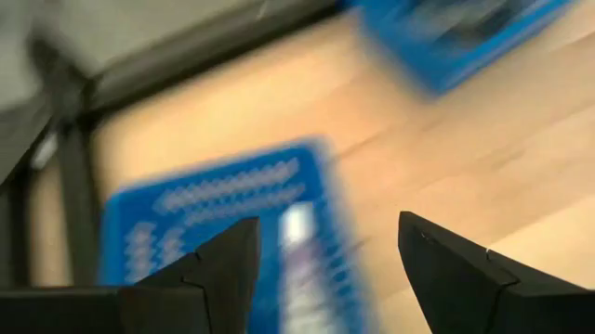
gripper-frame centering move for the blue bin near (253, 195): left by 4 cm, down by 3 cm
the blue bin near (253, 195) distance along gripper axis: 8 cm
